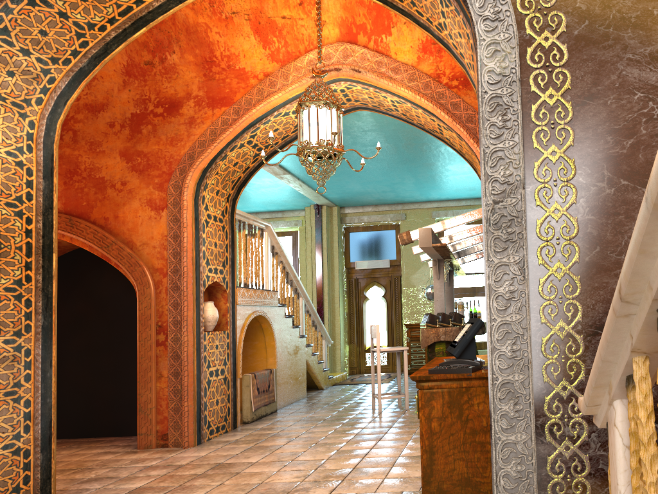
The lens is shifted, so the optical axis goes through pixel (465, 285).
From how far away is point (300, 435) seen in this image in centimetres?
683

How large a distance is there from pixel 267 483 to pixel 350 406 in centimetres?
415

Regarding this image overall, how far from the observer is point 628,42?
323 cm

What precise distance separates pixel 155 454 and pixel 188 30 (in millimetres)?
4920

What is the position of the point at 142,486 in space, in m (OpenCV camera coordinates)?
(-2.83, 1.80, 4.92)

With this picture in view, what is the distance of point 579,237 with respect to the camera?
3.19m

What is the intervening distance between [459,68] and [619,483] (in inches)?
223

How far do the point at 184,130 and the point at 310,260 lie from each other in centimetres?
756

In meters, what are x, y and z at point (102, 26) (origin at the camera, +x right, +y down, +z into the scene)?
(-2.89, -2.06, 4.35)

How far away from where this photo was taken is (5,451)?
4.03 meters

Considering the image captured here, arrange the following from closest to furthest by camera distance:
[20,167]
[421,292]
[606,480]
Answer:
[606,480] < [20,167] < [421,292]

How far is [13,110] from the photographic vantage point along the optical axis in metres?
4.19

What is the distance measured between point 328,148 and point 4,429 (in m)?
3.47

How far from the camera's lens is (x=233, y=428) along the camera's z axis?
24.6ft

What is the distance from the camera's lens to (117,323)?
24.6 feet

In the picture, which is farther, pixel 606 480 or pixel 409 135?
pixel 409 135

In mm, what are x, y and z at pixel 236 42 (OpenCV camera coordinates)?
(-2715, -2892, 6507)

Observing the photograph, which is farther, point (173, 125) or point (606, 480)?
point (173, 125)

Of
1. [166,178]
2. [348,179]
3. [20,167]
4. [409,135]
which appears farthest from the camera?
[348,179]

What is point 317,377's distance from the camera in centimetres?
1118

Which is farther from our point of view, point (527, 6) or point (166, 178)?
point (166, 178)

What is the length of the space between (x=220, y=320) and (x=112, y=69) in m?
3.37

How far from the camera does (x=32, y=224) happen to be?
434 centimetres
